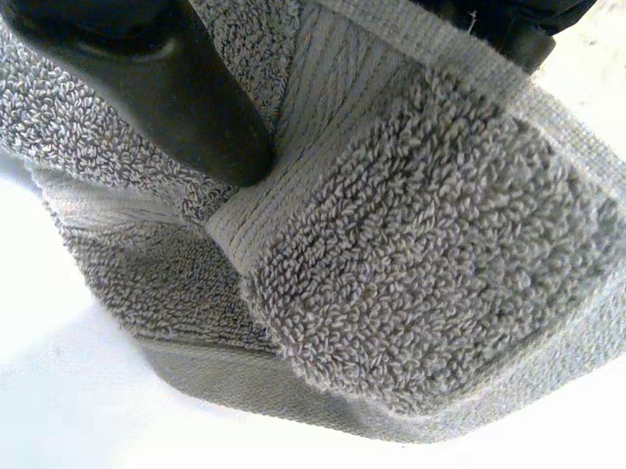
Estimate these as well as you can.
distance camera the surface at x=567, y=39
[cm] 53.0 cm.
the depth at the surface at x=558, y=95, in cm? 55.9 cm.
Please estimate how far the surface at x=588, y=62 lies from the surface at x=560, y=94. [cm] 4.9 cm.
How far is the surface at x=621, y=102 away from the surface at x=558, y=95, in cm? 7.6 cm.
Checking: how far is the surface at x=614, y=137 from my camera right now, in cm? 53.4 cm.
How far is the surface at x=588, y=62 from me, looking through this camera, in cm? 52.4 cm.
